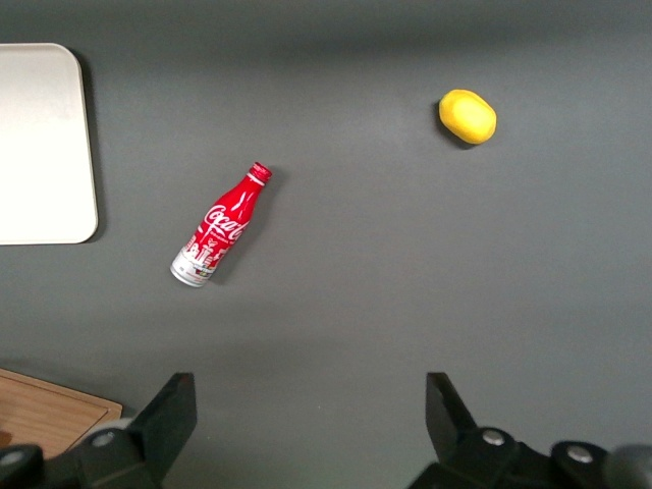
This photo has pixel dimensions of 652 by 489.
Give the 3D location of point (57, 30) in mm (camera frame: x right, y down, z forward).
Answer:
(-364, -287, 518)

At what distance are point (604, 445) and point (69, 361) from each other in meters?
0.847

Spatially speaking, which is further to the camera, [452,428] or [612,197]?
[612,197]

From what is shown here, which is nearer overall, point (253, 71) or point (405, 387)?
point (253, 71)

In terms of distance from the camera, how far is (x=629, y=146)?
54.7 centimetres

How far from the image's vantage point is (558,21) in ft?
1.708

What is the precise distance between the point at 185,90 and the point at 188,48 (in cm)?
5.4

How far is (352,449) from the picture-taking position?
61.8 centimetres

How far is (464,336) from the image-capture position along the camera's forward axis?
0.590m

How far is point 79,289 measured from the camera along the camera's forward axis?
1.887 feet

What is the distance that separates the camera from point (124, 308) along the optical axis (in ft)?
1.903

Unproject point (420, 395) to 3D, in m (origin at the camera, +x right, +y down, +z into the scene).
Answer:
(0.138, 0.233, 0.604)

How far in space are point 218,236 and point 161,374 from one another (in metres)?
0.246

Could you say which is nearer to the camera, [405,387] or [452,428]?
[452,428]

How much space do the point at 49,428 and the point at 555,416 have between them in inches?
29.01

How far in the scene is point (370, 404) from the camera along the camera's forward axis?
60.6 cm

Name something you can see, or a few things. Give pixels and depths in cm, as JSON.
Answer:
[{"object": "bottle", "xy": [220, 226], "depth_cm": 52.1}]

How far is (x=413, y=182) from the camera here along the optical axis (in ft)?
1.813
